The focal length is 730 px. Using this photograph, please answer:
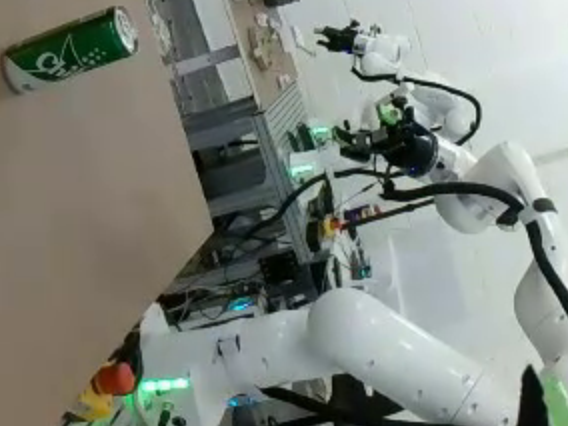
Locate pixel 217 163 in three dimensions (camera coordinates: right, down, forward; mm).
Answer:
(-302, -225, 3258)

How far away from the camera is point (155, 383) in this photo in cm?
106.5

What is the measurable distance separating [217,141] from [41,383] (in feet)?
8.221

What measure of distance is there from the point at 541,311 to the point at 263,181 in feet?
6.249

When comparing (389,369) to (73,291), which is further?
(389,369)

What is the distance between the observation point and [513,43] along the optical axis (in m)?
3.787

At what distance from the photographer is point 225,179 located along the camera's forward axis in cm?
310.8

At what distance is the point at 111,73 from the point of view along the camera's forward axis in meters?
0.949

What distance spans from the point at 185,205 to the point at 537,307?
562 millimetres

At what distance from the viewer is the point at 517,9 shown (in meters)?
3.718

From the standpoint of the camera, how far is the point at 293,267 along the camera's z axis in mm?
3112

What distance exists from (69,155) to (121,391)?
300 mm

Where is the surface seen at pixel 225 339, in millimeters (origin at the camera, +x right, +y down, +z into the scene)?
(-88, 188, 1071)

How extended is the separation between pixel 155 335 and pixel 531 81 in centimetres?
327.9

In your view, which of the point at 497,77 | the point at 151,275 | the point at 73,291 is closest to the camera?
the point at 73,291

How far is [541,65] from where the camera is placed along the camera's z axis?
149.24 inches

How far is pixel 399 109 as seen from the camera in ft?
3.643

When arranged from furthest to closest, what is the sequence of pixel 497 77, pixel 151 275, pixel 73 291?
pixel 497 77 → pixel 151 275 → pixel 73 291

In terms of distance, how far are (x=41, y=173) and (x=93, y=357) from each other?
0.647ft

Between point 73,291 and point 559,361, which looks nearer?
point 73,291

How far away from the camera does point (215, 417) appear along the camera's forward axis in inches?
43.56

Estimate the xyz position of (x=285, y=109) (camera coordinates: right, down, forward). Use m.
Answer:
(0.003, -0.424, 2.943)
